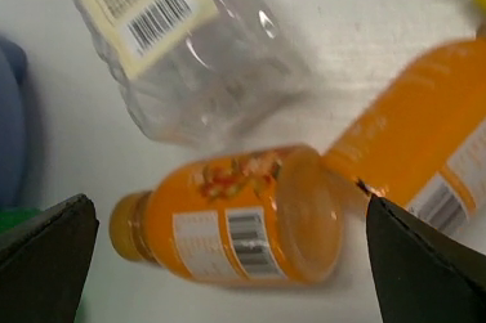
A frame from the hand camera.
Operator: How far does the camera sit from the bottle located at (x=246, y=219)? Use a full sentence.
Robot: Looking through the camera, the bottle located at (x=246, y=219) is about 21.0 centimeters away.
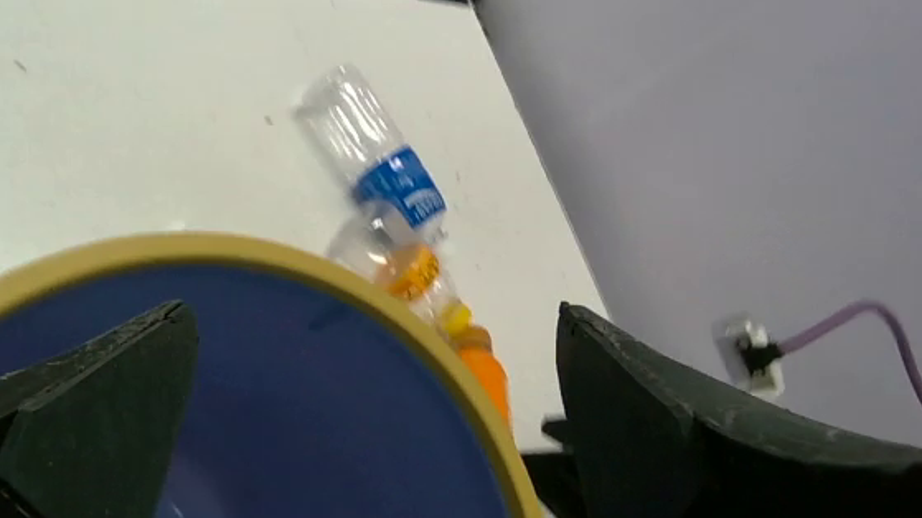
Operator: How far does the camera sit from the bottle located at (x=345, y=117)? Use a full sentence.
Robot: Looking through the camera, the bottle located at (x=345, y=117) is about 63.5 centimeters away.
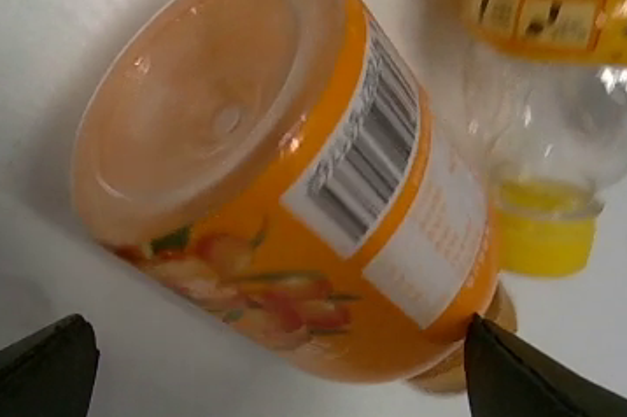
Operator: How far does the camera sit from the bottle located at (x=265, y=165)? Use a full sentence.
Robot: Looking through the camera, the bottle located at (x=265, y=165) is about 10.5 centimeters away.
